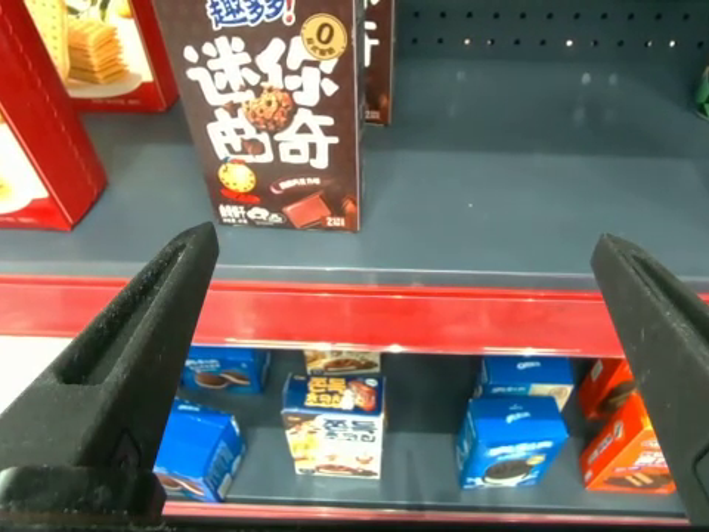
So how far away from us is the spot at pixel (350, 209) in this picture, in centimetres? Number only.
29.4
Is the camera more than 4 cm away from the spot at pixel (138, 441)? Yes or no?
yes
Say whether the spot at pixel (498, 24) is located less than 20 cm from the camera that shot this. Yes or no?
no
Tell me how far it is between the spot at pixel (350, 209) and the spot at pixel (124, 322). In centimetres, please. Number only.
21.1
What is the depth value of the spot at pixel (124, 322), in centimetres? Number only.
9.2
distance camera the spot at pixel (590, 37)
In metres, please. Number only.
0.444
